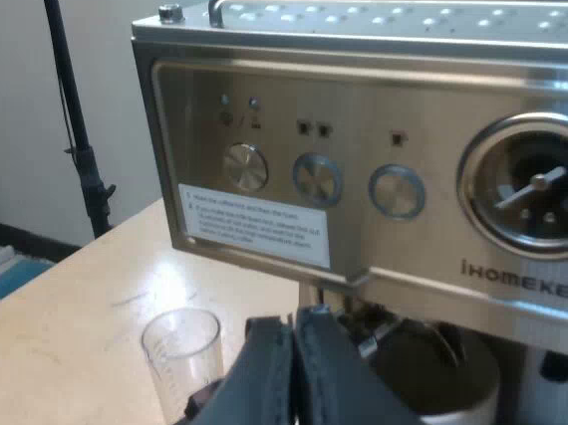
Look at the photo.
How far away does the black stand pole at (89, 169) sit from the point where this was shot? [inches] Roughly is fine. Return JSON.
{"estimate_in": 50}
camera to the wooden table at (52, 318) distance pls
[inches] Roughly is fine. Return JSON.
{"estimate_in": 24}
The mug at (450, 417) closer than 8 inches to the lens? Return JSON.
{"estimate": false}
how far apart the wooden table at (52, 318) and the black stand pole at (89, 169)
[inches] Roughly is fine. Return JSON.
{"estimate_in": 27}
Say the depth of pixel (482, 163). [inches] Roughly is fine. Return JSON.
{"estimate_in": 7}
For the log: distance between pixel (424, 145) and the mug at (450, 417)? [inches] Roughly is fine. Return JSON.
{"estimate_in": 6}
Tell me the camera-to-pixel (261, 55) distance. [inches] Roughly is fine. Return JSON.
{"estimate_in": 8}
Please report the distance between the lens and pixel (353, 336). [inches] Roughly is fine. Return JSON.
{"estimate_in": 10}
